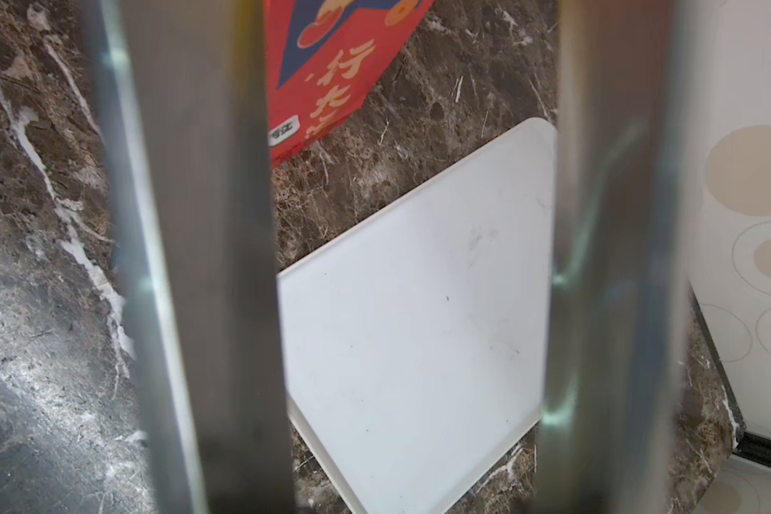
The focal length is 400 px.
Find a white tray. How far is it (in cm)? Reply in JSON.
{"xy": [415, 305], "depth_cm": 39.1}
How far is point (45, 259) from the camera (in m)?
0.280
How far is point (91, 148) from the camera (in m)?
0.288
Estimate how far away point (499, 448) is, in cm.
43.6
